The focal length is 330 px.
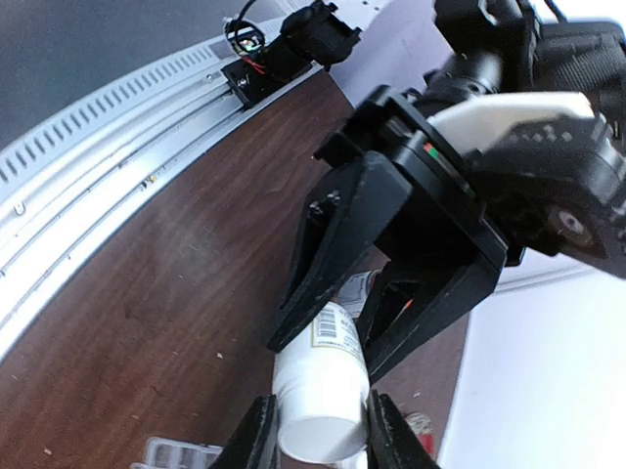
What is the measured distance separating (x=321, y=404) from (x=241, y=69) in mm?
437

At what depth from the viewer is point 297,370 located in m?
0.10

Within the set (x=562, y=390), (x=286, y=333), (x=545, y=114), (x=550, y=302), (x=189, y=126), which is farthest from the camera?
(x=550, y=302)

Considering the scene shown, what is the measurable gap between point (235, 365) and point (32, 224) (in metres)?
0.24

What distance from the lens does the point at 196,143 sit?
13.72 inches

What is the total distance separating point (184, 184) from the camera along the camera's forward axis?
32.8 cm

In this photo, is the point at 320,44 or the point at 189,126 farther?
the point at 320,44

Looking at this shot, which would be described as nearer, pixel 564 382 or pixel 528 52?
pixel 528 52

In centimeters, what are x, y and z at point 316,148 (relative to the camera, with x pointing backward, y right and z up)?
(-50.1, -0.2, 12.9)

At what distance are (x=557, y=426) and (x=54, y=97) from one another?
93.2 centimetres

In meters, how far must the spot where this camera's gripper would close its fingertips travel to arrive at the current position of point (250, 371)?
0.26

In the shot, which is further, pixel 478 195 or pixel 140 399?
pixel 140 399

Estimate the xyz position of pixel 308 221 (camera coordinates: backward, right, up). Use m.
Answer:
(-0.148, -0.004, 0.005)

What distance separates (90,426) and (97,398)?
0.03 meters

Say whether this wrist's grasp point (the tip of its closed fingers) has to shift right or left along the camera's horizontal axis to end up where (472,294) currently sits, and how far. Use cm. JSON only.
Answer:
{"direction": "right", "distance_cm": 6.0}

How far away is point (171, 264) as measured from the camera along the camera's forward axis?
0.30 metres

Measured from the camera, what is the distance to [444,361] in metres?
0.64

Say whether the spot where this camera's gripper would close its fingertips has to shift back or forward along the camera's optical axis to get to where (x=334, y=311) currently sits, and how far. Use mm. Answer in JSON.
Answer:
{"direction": "forward", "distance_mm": 31}

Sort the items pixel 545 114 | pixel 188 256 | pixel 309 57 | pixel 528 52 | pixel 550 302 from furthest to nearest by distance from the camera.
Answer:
1. pixel 550 302
2. pixel 309 57
3. pixel 188 256
4. pixel 528 52
5. pixel 545 114

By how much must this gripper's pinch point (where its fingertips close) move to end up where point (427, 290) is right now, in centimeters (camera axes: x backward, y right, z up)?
(-3.3, 4.2, 3.1)

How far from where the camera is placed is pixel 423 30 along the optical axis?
523mm

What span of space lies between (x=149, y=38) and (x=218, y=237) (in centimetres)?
26.3

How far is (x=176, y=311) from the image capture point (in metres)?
0.29

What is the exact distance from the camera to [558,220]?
2.75 inches

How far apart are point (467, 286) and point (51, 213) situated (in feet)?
1.00

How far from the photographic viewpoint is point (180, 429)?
0.837 feet

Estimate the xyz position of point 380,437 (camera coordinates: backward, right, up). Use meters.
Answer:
(-0.070, 0.015, -0.050)
